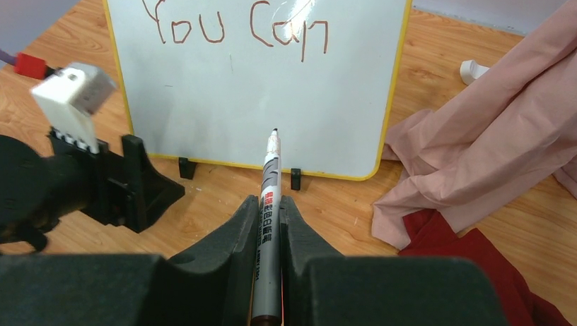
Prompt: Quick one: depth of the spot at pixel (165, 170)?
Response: The distance from the camera to the spot at pixel (165, 170) comes out to 45.9 centimeters.

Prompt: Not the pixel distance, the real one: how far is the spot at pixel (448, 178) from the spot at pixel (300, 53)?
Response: Between the spot at pixel (448, 178) and the spot at pixel (300, 53), the distance is 21.0 centimeters.

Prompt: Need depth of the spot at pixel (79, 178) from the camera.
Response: The distance between the lens and the spot at pixel (79, 178) is 26.5 centimeters.

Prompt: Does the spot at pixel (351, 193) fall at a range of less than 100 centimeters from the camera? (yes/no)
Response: yes

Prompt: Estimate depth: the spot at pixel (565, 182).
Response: The z-distance from the camera to the spot at pixel (565, 182) is 40.4 centimeters.

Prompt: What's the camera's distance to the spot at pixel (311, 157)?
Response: The spot at pixel (311, 157) appears at a camera distance of 40.6 centimeters.

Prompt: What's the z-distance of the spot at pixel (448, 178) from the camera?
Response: The camera sees the spot at pixel (448, 178) at a depth of 29.9 centimeters.

